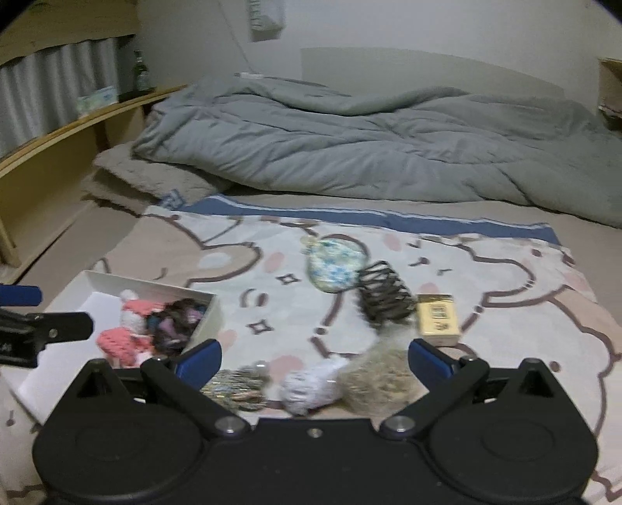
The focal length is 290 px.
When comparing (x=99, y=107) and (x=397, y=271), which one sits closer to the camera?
(x=397, y=271)

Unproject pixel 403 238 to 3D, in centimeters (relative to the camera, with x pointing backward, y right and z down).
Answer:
(-50.0, 15.4, -5.8)

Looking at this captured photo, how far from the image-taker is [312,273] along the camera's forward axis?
43.2 cm

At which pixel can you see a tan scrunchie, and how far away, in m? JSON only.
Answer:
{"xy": [377, 377], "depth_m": 0.257}

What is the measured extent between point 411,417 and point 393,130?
35.46 inches

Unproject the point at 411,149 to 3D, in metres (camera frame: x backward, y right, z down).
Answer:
(-0.667, 0.242, -0.308)

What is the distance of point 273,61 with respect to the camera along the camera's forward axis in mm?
963

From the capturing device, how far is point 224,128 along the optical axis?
68.0cm

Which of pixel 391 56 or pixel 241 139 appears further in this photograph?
pixel 391 56

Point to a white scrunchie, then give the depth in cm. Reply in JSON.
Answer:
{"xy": [307, 388], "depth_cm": 26.4}

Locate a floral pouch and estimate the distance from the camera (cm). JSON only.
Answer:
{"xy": [334, 264], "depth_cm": 42.5}

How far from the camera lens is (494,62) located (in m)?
0.765

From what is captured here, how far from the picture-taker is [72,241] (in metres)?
0.590

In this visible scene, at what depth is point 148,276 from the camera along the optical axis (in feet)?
1.566

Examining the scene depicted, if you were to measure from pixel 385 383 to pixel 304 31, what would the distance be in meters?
1.228

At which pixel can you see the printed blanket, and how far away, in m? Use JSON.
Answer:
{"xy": [272, 310], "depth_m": 0.396}

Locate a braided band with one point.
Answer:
(237,385)

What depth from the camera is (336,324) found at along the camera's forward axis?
1.220 ft

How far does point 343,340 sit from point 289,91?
0.871 m

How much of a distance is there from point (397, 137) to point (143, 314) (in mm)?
752

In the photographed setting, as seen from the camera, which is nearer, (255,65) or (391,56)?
(391,56)

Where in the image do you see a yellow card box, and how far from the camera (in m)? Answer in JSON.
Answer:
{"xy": [437, 317], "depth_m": 0.341}

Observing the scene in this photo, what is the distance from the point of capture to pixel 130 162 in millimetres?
646
